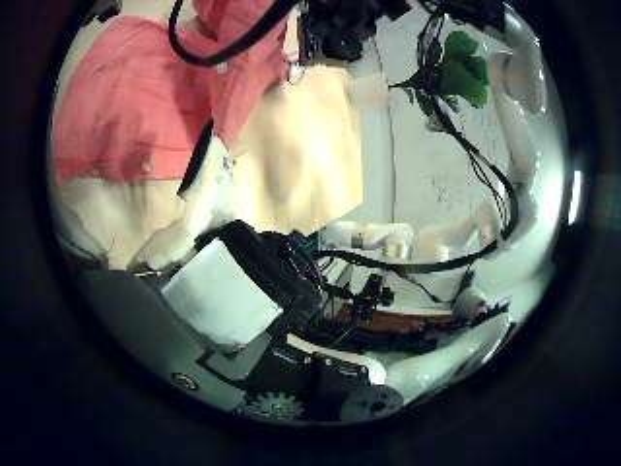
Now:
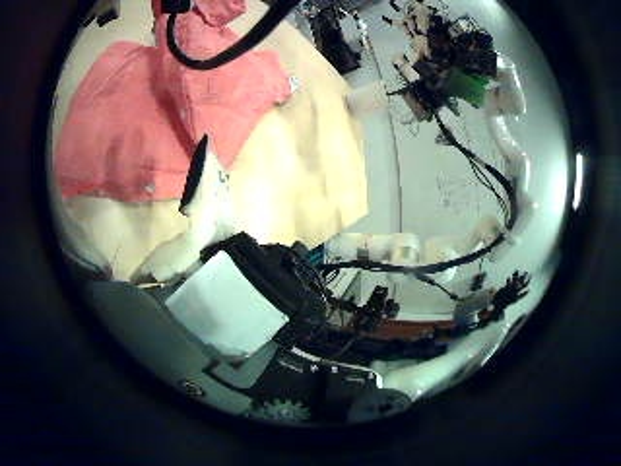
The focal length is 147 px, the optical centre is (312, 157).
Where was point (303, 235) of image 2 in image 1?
[298, 222]
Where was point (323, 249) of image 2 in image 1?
[317, 236]
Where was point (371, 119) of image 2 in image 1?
[370, 110]
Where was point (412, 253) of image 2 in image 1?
[405, 244]
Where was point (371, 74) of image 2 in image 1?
[373, 65]
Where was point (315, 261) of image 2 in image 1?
[310, 248]
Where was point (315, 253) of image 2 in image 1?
[310, 240]
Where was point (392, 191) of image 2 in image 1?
[388, 183]
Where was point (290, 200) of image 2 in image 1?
[287, 186]
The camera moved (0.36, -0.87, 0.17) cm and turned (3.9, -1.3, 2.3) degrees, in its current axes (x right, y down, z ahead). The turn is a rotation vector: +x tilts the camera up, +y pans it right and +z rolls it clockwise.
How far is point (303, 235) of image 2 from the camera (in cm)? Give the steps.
In image 1: (298, 222)
Lens distortion: too large to triangulate
Estimated depth ≈ 35.4 cm
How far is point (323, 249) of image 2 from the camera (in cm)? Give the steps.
In image 1: (317, 236)
Lens distortion: too large to triangulate
Estimated depth ≈ 48.5 cm
